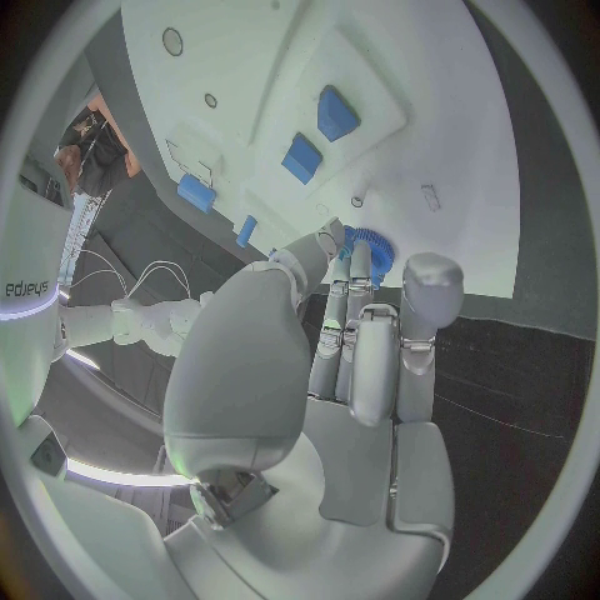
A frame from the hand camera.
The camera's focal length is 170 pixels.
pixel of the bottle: no bottle visible
Euclidean distance the gear @ 380,250 to the surface at 196,160: 0.211 m
spatial distance the surface at 248,218 to the surface at 194,149: 0.106 m
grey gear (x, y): can't see any grey gear
